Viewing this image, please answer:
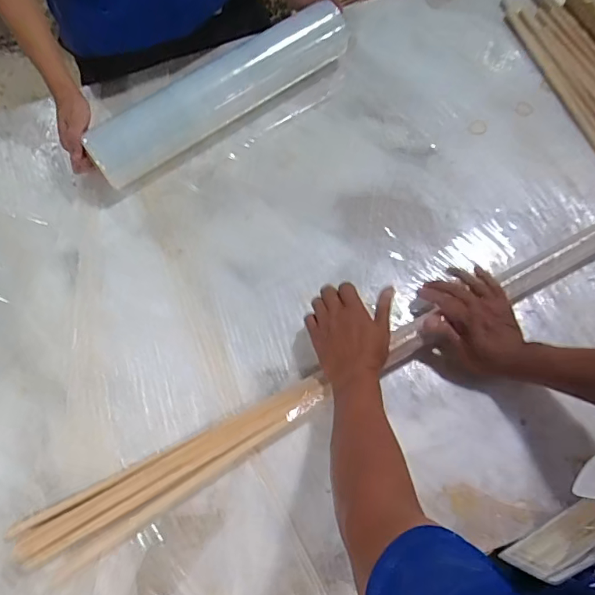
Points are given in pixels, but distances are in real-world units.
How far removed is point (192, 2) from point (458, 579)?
99.6 centimetres

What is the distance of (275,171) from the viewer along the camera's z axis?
0.84m

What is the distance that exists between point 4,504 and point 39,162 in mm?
597

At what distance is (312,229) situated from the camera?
779mm

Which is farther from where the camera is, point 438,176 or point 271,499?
point 438,176

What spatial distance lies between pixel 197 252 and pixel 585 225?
2.056 ft

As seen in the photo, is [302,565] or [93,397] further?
[93,397]

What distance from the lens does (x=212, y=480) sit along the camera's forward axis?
0.64m

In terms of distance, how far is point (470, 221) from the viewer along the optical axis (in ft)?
2.55

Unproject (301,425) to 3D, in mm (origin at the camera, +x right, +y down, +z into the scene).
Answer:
(6, 183, 653)

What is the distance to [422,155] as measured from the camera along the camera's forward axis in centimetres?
83.4

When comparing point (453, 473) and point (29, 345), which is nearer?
point (453, 473)

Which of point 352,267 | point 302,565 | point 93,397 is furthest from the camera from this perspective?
point 352,267

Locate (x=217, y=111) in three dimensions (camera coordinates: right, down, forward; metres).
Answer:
(-0.141, -0.324, 0.843)

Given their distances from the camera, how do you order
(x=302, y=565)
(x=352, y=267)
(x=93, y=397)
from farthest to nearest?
(x=352, y=267) > (x=93, y=397) > (x=302, y=565)

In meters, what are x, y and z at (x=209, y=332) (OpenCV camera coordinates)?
(-0.136, 0.054, 0.721)

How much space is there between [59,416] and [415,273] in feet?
1.89

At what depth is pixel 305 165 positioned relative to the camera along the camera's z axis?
849 millimetres

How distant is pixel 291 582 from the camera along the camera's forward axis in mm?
587

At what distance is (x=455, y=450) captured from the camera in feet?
2.07

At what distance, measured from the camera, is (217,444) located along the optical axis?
0.62 m

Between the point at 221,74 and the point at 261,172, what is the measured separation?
175 millimetres

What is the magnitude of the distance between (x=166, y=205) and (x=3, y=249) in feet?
0.96
